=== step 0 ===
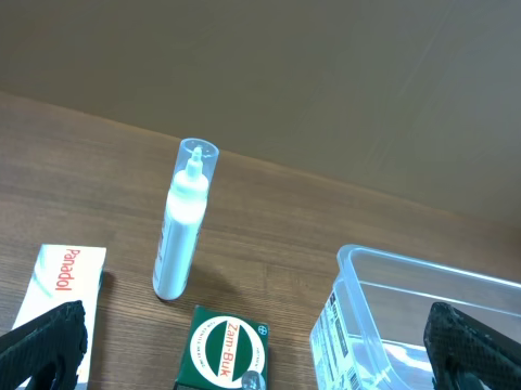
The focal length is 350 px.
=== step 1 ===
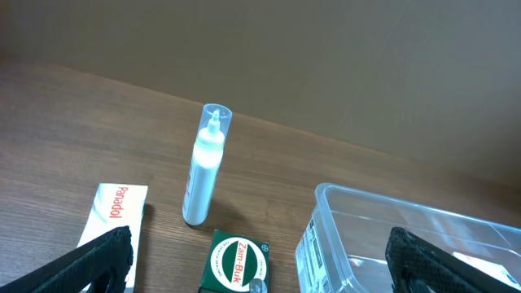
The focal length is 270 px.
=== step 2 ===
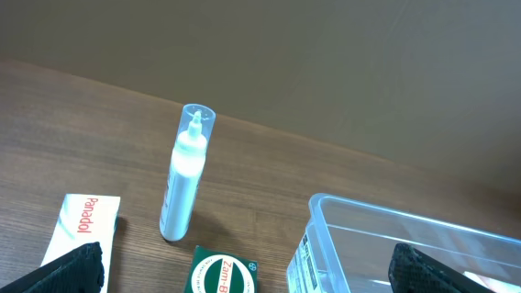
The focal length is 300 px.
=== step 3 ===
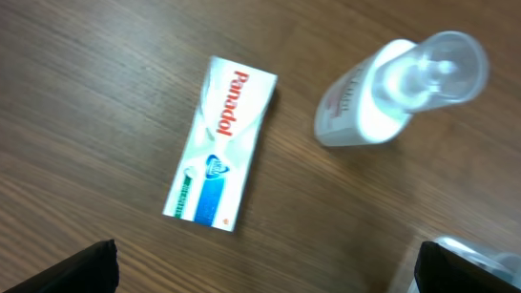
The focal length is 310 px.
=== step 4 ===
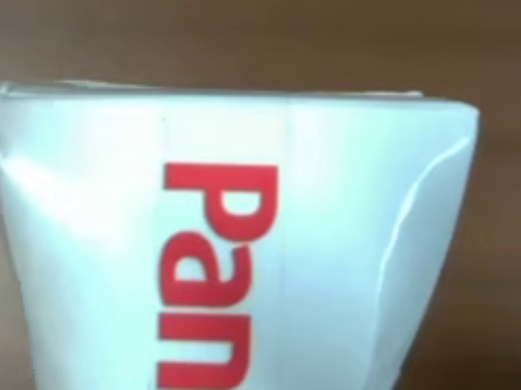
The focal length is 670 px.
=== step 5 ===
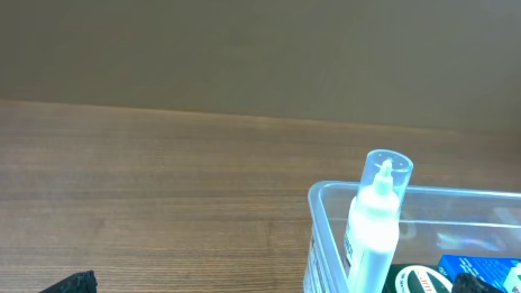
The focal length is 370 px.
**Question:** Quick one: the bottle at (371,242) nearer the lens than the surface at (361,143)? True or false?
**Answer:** True.

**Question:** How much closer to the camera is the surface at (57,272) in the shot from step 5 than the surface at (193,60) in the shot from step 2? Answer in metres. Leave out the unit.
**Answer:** 0.263

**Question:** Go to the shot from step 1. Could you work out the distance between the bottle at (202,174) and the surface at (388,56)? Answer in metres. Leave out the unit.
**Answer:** 0.495

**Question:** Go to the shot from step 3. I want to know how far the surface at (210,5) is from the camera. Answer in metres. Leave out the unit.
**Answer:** 0.254

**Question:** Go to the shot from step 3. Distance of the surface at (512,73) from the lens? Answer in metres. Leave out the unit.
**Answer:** 0.279

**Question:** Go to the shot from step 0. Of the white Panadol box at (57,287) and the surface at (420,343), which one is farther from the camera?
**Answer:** surface at (420,343)

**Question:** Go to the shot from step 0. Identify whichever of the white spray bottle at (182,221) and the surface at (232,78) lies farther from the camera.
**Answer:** surface at (232,78)

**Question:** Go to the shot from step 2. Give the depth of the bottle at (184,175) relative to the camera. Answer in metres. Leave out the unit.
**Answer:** 0.259

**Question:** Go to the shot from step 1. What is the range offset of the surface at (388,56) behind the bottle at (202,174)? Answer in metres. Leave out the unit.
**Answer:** 0.294

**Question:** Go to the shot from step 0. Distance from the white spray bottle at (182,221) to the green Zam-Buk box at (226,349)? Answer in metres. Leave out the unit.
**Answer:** 0.098

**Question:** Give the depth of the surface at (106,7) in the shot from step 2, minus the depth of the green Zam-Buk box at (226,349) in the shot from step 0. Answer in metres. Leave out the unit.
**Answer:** 0.254

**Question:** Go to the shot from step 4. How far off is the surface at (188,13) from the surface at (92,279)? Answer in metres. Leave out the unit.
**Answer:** 0.206

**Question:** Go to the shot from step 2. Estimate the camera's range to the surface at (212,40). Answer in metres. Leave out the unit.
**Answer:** 0.545

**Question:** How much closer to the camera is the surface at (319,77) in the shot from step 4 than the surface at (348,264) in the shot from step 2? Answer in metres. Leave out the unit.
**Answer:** 0.079

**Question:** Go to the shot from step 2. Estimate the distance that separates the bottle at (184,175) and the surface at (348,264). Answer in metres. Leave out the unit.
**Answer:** 0.215

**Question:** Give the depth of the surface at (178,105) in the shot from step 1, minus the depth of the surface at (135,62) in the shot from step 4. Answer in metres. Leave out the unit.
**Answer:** 0.307

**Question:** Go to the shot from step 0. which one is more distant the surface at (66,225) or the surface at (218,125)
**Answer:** surface at (218,125)

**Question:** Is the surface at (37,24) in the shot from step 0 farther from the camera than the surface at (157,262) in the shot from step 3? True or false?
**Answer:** True.

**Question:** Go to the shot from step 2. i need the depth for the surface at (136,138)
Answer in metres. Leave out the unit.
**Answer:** 0.443

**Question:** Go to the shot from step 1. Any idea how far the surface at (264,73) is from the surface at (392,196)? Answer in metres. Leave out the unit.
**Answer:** 0.361

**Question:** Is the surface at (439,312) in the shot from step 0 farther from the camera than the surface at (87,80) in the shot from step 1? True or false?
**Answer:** False.

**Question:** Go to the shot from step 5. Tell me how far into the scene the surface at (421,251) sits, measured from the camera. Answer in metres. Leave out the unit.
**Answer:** 0.315

